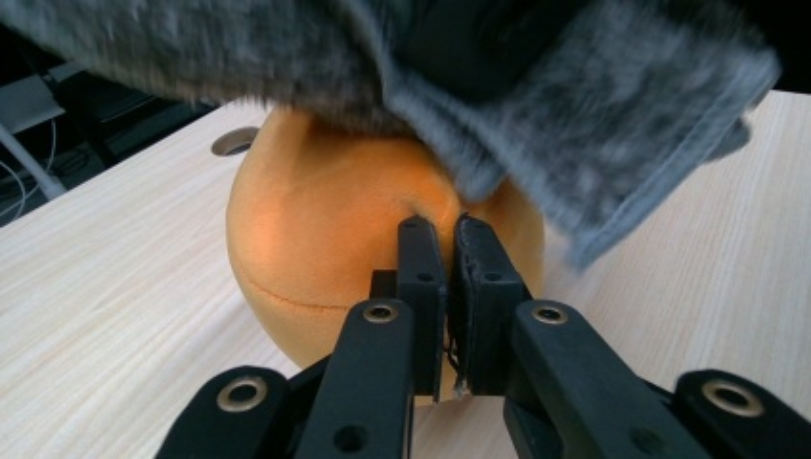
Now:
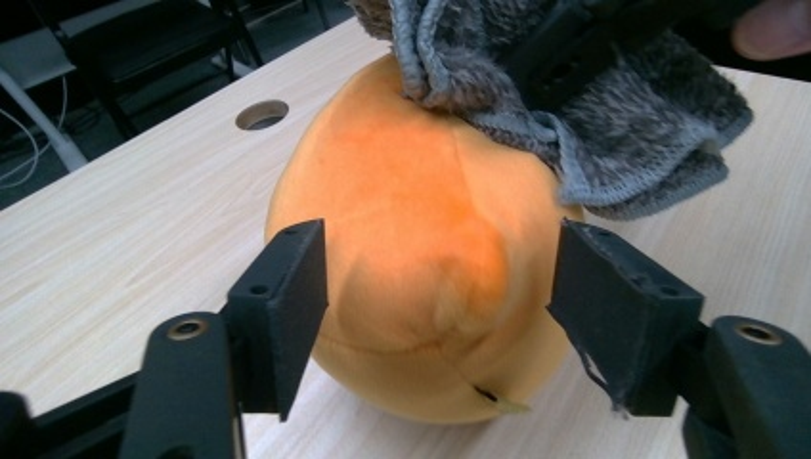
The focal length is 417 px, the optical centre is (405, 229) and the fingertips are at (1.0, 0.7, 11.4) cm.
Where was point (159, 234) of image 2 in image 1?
[130, 258]
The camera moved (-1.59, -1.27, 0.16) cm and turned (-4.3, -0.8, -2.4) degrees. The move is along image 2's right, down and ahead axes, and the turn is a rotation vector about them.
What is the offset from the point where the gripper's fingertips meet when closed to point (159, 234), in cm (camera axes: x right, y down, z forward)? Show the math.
Same point in image 1: (130, 258)
Lens distortion: small
With the camera's turn undone = (130, 258) rotated by (4.3, 0.8, 2.4) degrees = (138, 215)
Disparity in x = 138 - 159 = -21 px
Pixels from centre = 138 - 405 = -267 px
Depth = (focal length * move right - pixels from centre * move ahead) / disparity = (417 * (-1.59) - (-267) * 0.16) / (-21) = (-663.03 - (-42.72)) / (-21) = -620.31 / (-21) = 29.5 cm
Right of the camera: about -17.6 cm
Down from the camera: about 0.3 cm
From the fingertips = (right, down, depth) - fingertips = (-17.6, 0.3, 29.5) - (1.0, 0.7, 11.4) = (-18.6, -0.4, 18.1) cm
If I closed now, would that point be between the fingertips? no
